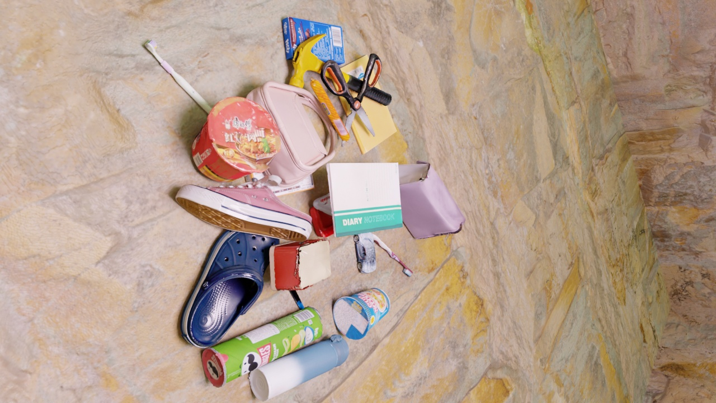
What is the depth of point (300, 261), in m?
0.960
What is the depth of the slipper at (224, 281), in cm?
91.6
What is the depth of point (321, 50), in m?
1.118
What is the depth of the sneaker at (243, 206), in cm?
91.5
